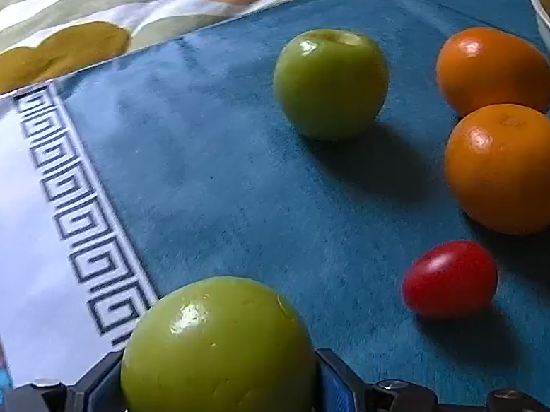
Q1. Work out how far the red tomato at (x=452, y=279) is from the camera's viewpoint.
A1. about 6.6 in

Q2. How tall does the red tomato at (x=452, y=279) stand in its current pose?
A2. about 1.0 in

